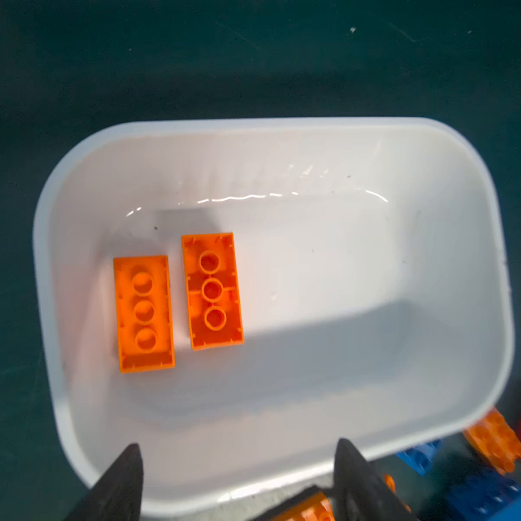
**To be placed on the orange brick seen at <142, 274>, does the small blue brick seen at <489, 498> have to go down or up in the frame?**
Up.

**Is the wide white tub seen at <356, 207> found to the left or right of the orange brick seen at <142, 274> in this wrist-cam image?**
Right.

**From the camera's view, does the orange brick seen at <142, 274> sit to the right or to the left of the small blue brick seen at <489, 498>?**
Left.

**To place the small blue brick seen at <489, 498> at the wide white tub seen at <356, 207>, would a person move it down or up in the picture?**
Up.

